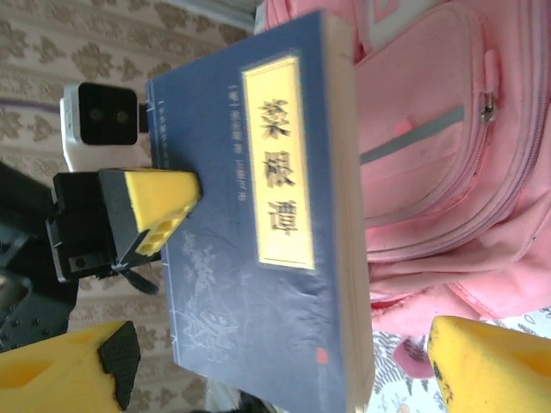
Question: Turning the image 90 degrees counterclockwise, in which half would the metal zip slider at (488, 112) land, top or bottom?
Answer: Top

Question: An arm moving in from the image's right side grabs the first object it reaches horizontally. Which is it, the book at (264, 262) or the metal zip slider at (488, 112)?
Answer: The metal zip slider

